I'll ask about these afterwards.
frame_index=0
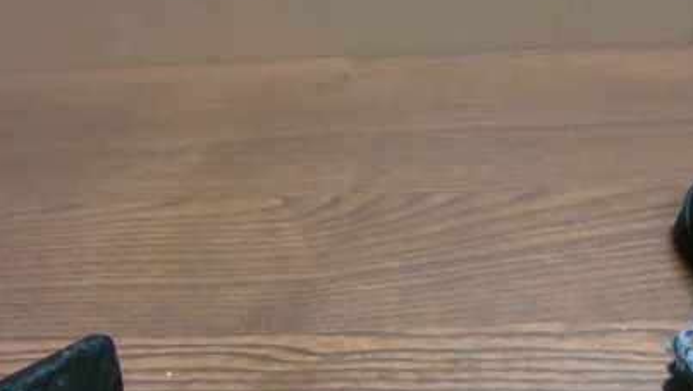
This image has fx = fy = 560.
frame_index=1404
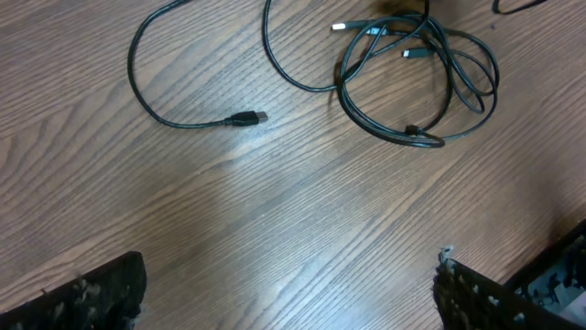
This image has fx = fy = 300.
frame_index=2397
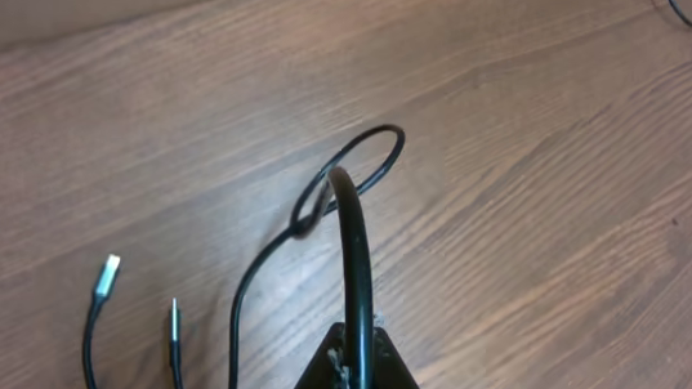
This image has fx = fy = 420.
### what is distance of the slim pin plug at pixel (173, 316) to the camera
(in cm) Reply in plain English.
Somewhere near 31.5 centimetres.

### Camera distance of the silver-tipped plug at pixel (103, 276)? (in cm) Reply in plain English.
31.1 centimetres or so.

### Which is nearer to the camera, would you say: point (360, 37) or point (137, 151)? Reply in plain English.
It's point (137, 151).

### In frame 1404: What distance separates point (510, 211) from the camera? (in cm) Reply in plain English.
Roughly 42.6 centimetres.

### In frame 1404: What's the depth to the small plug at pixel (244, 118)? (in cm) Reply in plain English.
33.2 centimetres, roughly.

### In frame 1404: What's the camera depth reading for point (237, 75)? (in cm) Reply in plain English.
Roughly 33.2 centimetres from the viewpoint.

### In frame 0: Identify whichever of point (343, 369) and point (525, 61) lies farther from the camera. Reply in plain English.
Point (525, 61) is the more distant one.

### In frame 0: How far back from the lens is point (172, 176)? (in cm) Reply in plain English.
44.2 centimetres or so.

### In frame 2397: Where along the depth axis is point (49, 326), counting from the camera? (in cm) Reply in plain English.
29.7 centimetres.

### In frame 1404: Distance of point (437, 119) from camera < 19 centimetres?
Nope

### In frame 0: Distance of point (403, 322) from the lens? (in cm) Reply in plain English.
Around 30.1 centimetres.

